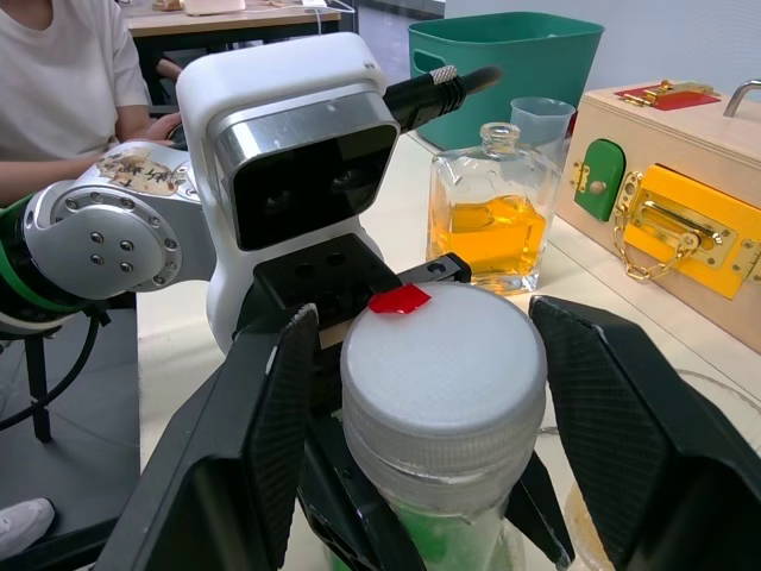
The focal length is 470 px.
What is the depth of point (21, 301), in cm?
21.4
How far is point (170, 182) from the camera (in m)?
0.20
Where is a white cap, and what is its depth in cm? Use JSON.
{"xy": [442, 380], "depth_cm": 8.6}
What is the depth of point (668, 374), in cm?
6.7
